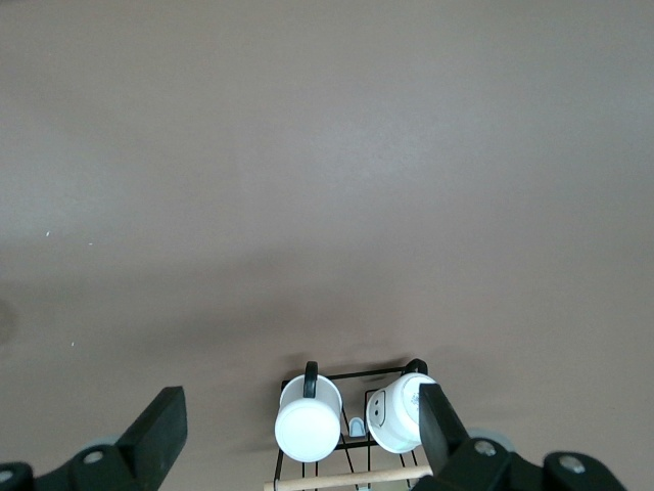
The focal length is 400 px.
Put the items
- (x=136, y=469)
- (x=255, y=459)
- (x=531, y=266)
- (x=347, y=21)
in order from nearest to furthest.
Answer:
(x=136, y=469)
(x=347, y=21)
(x=531, y=266)
(x=255, y=459)

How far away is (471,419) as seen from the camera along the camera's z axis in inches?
26.07

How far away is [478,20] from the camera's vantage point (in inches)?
22.97

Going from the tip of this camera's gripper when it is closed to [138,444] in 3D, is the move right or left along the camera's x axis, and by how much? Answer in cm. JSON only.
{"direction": "left", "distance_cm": 4.5}

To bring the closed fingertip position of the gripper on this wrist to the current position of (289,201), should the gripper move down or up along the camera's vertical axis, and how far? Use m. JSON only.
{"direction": "up", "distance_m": 0.131}

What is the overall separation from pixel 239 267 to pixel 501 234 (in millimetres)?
418

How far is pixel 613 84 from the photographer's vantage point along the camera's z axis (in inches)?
23.41

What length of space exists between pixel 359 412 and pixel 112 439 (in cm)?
41.9

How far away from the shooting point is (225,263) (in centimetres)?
62.8

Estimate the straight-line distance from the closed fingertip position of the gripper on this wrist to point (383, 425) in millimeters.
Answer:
414

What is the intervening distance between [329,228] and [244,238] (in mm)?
134

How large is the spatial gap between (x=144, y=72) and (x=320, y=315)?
0.460 m

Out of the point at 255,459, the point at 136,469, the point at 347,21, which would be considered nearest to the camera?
the point at 136,469

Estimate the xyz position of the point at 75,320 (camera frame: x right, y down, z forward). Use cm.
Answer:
(-41.5, 12.0, 64.0)

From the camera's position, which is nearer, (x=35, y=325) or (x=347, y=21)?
(x=347, y=21)

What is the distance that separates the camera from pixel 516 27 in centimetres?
58.5

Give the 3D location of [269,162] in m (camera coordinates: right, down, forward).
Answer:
(-0.093, -0.131, 0.609)

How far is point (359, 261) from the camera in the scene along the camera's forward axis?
0.628 m

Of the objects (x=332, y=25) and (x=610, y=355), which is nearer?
(x=332, y=25)

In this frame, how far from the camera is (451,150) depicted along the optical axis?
1.991 feet

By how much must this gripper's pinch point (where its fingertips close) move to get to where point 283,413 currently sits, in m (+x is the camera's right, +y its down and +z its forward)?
(-0.049, 0.157, 0.348)

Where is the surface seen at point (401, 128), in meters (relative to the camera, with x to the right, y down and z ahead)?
(0.109, -0.181, 0.603)

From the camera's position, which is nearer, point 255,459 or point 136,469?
point 136,469

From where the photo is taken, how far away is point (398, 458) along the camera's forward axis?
62.1 cm

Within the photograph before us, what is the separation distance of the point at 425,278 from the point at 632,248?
0.334 metres

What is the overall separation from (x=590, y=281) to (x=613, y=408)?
22.6 cm

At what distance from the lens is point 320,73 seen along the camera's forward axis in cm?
59.2
